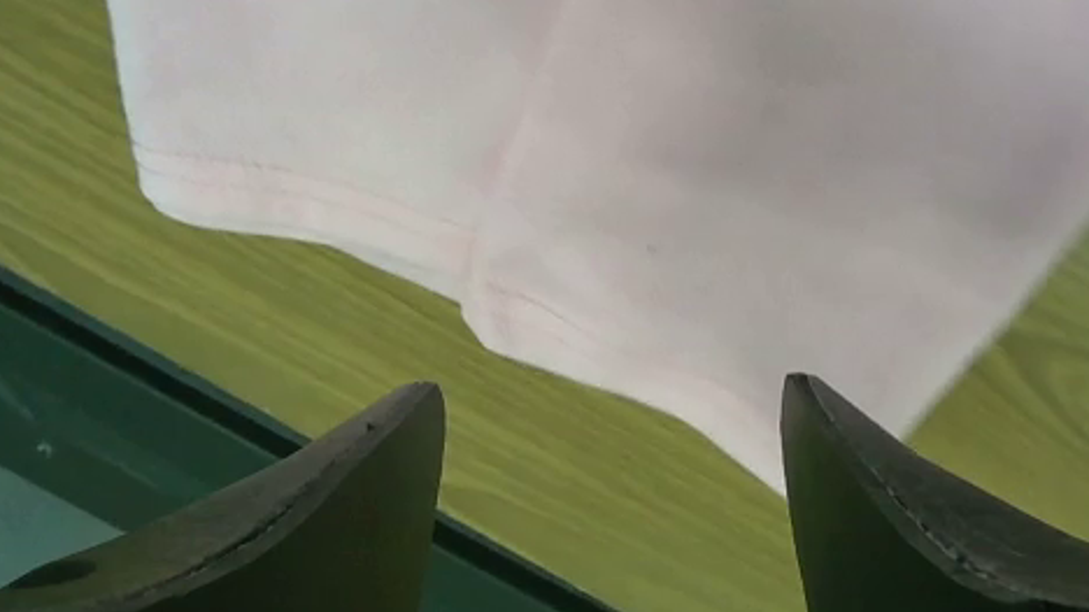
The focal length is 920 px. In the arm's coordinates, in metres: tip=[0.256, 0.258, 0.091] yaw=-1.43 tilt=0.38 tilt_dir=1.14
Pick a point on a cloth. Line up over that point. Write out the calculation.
Cloth: pixel (727, 50)
Where the gripper would land: (711, 193)
Gap right in the image ≈ 0.003 m
Gap up in the image ≈ 0.033 m
Image right, in the arm's axes = (cos(yaw), sin(yaw)) = (cos(-1.43), sin(-1.43)) = (0.140, -0.990)
Image up, in the arm's axes = (-sin(yaw), cos(yaw)) = (0.990, 0.140)
Move = gap right × image right + gap up × image up = 0.003 × (0.140, -0.990) + 0.033 × (0.990, 0.140) = (0.033, 0.002) m
New position = tip + move = (0.256, 0.258) + (0.033, 0.002) = (0.289, 0.260) m
Length of the move = √(0.033² + 0.002²) = 0.033 m
Lined up before moving (within 0.02 m)? 0.033 ≥ 0.02, so no
